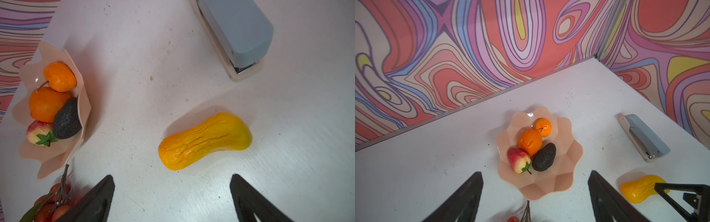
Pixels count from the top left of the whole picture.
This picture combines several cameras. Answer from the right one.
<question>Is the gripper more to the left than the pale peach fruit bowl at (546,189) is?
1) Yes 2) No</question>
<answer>1) Yes</answer>
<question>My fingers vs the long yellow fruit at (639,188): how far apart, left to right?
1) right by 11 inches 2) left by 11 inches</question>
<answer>1) right by 11 inches</answer>
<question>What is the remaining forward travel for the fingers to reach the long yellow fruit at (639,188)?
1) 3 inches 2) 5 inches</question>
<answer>2) 5 inches</answer>
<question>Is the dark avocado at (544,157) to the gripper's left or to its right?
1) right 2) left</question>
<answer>1) right</answer>
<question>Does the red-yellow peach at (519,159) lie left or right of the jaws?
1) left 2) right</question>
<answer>1) left</answer>
